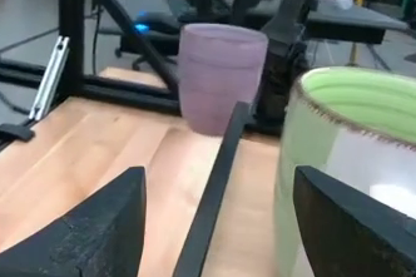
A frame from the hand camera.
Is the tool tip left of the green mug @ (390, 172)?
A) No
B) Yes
B
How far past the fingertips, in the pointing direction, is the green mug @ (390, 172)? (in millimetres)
20 mm
